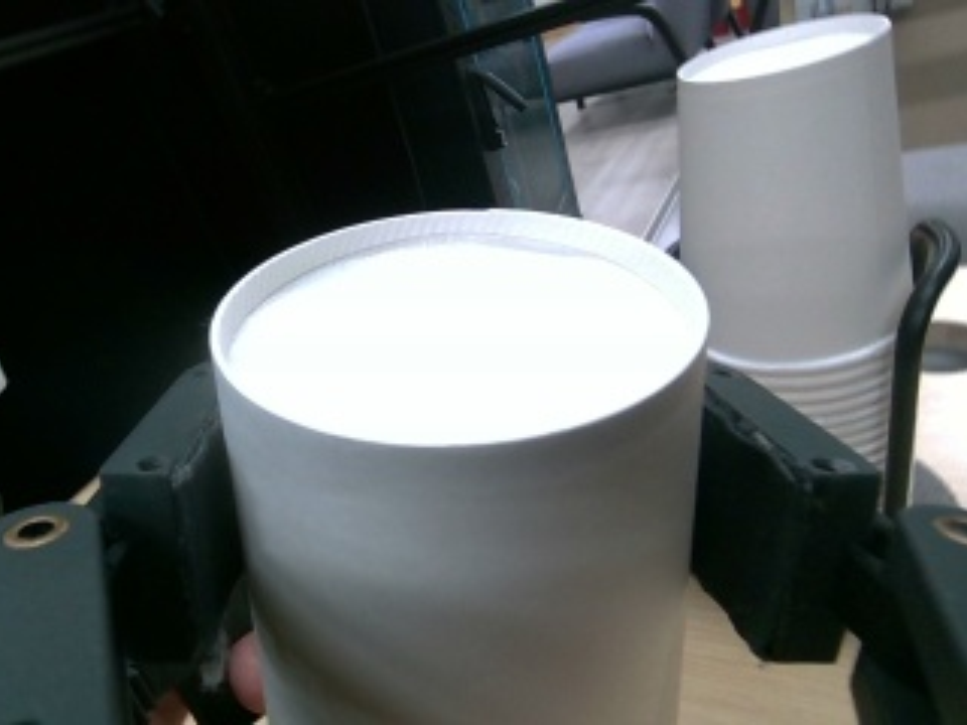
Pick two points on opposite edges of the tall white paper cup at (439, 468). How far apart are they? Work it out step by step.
True size: about 5.2 cm
Edges: (234, 468), (693, 468)
Size in the image = 693 - 234 = 459 px
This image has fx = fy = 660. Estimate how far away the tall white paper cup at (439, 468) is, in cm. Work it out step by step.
Depth = focal length * true size / size in the image = 660 * 5.2 / 459 = 7.5 cm
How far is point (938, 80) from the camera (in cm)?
114.9
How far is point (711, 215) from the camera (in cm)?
20.5
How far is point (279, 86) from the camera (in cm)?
138.3
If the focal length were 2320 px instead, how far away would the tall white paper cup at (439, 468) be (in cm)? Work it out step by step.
Depth = focal length * true size / size in the image = 2320 * 5.2 / 459 = 26.3 cm
